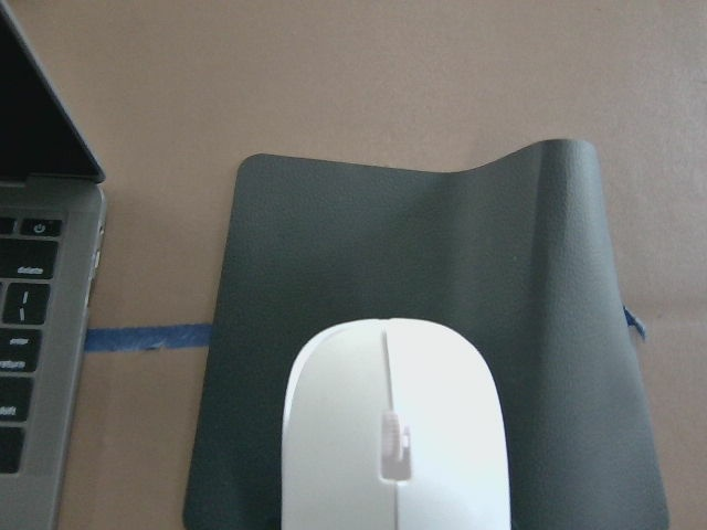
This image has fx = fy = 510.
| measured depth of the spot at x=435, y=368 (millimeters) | 134 |
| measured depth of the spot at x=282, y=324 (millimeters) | 222 |
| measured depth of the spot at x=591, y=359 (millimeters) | 223 |
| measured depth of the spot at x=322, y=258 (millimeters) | 231 |
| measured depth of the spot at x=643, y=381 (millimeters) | 229 |
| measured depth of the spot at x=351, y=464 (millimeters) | 124 |
